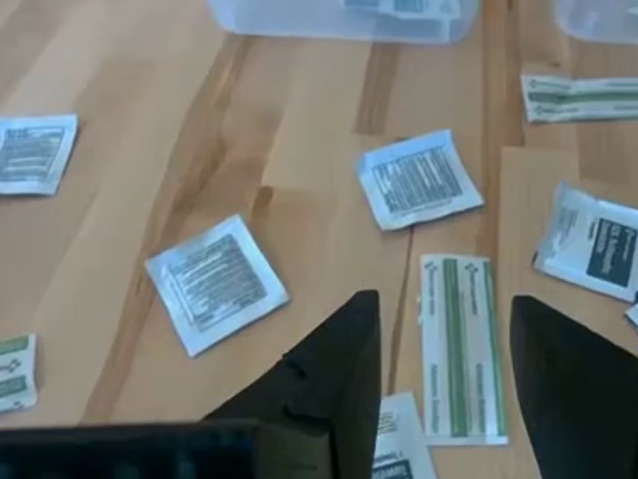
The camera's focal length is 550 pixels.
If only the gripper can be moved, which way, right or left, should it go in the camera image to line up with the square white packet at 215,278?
left
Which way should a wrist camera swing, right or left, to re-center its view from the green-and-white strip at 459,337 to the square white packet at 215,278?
left
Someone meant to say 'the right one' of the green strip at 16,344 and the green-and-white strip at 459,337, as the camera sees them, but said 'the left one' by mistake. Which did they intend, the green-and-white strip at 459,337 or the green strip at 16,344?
the green-and-white strip
